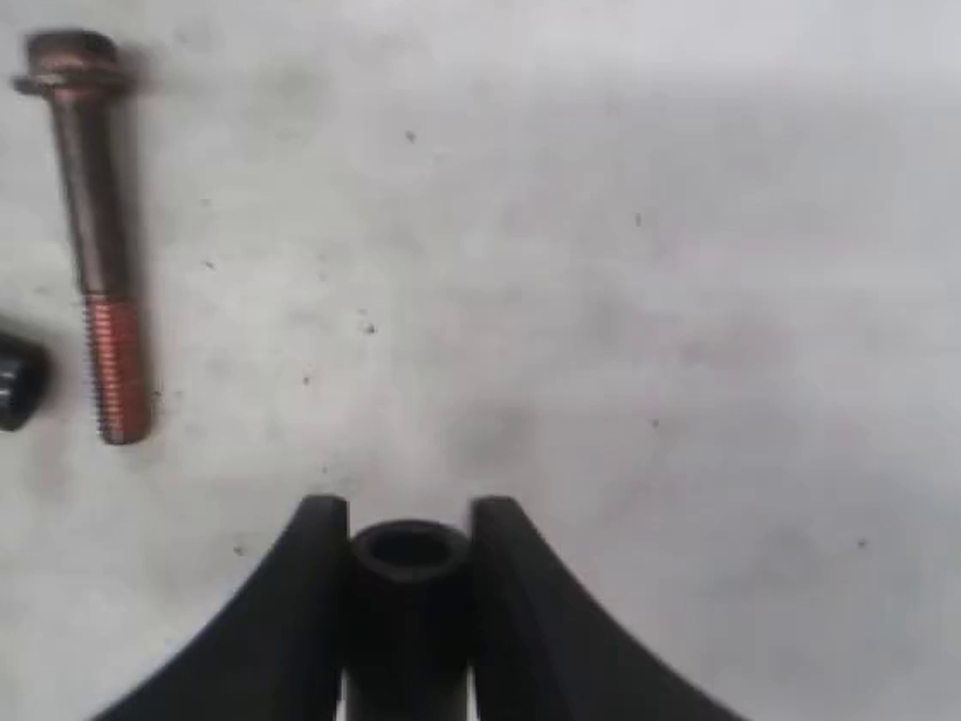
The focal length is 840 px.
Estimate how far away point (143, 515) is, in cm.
16.7
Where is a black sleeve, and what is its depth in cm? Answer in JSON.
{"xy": [409, 641], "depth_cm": 10.1}
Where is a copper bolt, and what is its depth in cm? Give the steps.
Pixel: (95, 229)
Endpoints: (70, 30), (96, 421)
Apparent size = √((96 − 70)² + (421 − 30)²) = 392 px
Physical size ≈ 7.2 cm
Depth = focal length × physical size ÷ apparent size = 840 × 7.2 ÷ 392 = 15.4 cm
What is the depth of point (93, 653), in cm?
16.9
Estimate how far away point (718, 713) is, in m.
0.070
